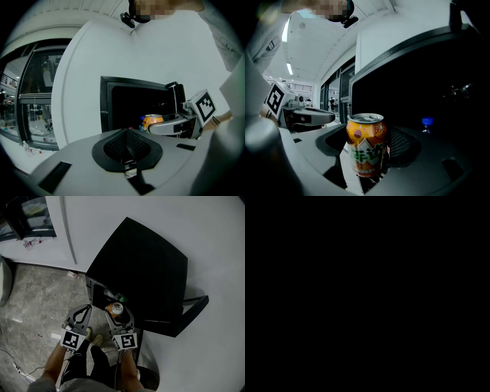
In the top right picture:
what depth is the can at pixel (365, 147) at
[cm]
Around 6.0 cm.
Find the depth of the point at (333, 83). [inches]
Around 88.5 in.
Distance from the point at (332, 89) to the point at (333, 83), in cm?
Roughly 26.7 cm in a straight line.
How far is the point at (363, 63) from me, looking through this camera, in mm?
Its depth is about 743 mm.
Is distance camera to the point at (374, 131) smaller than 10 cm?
Yes
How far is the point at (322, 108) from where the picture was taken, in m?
It's roughly 2.652 m from the lens.
